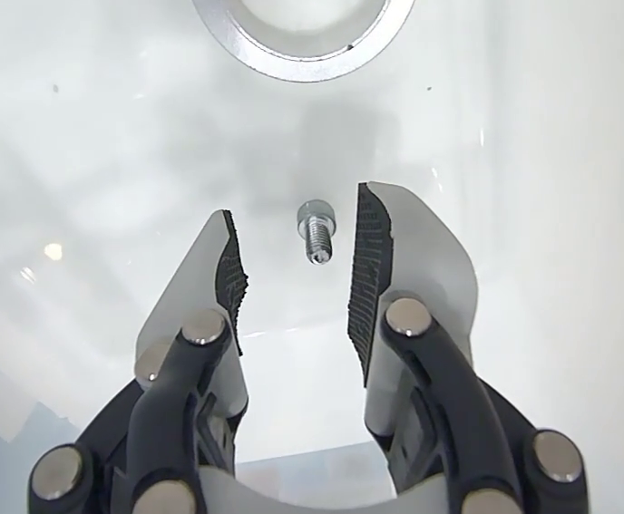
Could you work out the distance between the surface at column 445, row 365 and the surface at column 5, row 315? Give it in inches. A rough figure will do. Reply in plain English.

The distance separating the surface at column 445, row 365 and the surface at column 5, row 315 is roughly 7 inches.

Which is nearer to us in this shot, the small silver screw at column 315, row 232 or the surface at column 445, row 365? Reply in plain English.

Looking at the small silver screw at column 315, row 232 and the surface at column 445, row 365, what sits nearer the lens is the surface at column 445, row 365.

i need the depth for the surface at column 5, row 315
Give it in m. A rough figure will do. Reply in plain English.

The surface at column 5, row 315 appears at a camera distance of 0.18 meters.

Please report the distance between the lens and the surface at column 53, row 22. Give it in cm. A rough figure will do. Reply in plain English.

The distance between the lens and the surface at column 53, row 22 is 10 centimeters.

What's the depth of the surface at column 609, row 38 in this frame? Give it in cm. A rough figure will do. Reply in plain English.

Seen from the camera, the surface at column 609, row 38 lies at a depth of 11 centimeters.

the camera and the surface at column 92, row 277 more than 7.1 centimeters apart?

yes

